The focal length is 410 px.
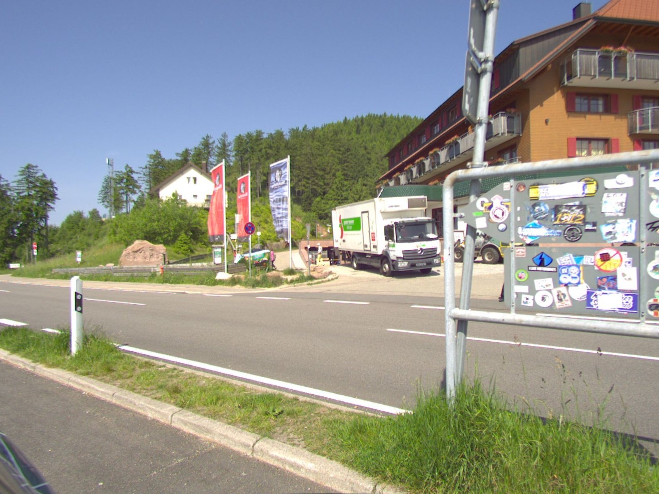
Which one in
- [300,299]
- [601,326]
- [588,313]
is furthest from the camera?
[300,299]

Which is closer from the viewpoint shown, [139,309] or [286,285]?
[139,309]

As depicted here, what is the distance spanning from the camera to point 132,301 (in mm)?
14468

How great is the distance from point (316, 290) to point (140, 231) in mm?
31450

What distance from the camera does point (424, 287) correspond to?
15901 mm

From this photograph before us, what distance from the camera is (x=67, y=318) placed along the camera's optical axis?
402 inches

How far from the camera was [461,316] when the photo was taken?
368 inches

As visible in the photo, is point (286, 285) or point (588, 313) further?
point (286, 285)

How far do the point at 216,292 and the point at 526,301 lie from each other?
42.1ft

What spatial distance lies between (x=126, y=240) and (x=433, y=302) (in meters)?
38.2

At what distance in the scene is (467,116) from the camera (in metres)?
2.25

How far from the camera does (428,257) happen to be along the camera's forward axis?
18441mm

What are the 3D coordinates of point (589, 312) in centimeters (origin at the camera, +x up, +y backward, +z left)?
(-147, -943, -599)

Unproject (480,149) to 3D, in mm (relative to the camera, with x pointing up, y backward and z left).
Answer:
(539, -2324, -861)

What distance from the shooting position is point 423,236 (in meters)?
18.4

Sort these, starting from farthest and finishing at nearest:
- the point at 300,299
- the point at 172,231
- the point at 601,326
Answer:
the point at 172,231
the point at 300,299
the point at 601,326

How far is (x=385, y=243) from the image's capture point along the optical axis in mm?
19128

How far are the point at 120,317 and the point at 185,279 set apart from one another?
1229 centimetres

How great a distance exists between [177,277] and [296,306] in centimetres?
1303

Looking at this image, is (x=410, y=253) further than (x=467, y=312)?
Yes

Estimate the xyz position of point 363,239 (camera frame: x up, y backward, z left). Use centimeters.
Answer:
(38, -2121, -173)

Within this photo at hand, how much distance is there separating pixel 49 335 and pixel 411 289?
11347 mm

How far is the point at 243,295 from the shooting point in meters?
17.4
